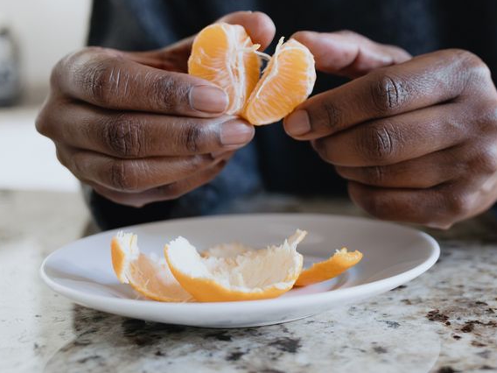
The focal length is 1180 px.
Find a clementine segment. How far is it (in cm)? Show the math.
Position in the image: (227, 61)
Endpoints: (209, 25), (244, 105)
Apparent span = √((244 - 209)² + (105 - 25)²) = 87 px
Actual span ≈ 4.3 cm
Depth = focal length × actual span / apparent span = 1180 × 4.3 / 87 = 58.3 cm
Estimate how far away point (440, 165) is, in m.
0.59
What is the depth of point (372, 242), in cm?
60.5
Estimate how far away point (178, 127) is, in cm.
55.9
